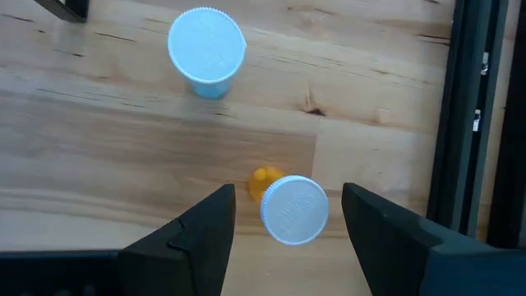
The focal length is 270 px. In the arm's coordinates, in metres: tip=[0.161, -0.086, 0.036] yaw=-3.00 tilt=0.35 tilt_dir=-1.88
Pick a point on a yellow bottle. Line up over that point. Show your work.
Yellow bottle: pixel (265, 176)
Where the gripper would land: (294, 192)
Offset right in the image ≈ -0.005 m
Offset up in the image ≈ -0.001 m
Image right, in the arm's axes = (cos(yaw), sin(yaw)) = (cos(-3.00), sin(-3.00)) = (-0.990, -0.141)
Image up, in the arm's axes = (-sin(yaw), cos(yaw)) = (0.141, -0.990)
Move = offset right × image right + offset up × image up = -0.005 × (-0.990, -0.141) + (-0.001) × (0.141, -0.990) = (0.005, 0.002) m
Target = tip + move = (0.161, -0.086) + (0.005, 0.002) = (0.166, -0.084) m
Length of the move = √(0.005² + 0.002²) = 0.005 m
Lined up already (within 0.02 m)? 0.005 < 0.02, so yes
